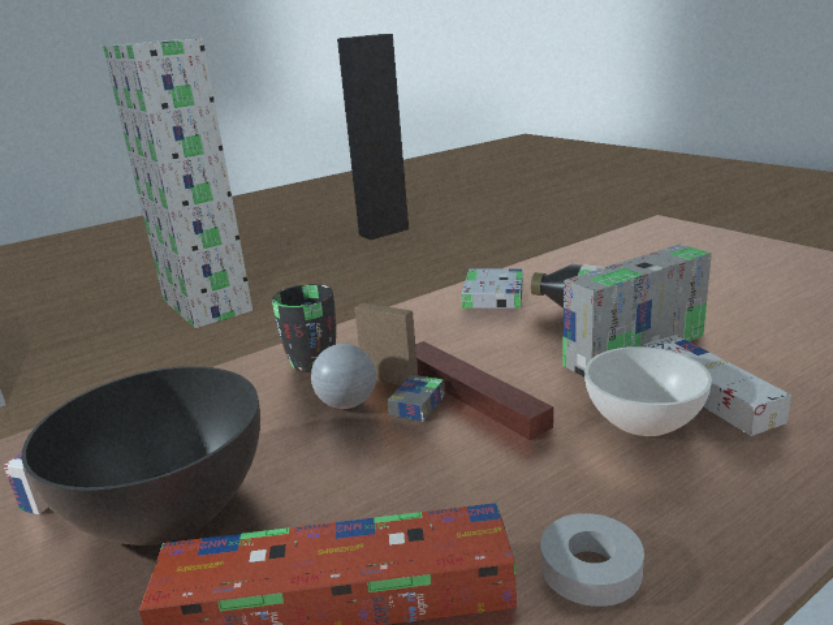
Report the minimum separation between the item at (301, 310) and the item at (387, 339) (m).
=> 0.043 m
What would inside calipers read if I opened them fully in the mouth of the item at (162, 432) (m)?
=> 0.175 m
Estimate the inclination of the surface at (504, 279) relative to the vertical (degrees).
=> 90°
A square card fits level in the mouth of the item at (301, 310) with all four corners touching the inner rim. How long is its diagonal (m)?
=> 0.062 m
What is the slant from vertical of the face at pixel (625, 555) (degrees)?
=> 90°
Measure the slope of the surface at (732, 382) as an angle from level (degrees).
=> 0°
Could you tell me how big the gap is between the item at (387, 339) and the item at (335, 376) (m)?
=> 0.021 m
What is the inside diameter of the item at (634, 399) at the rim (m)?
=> 0.105 m
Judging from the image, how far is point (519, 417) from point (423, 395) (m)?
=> 0.104 m
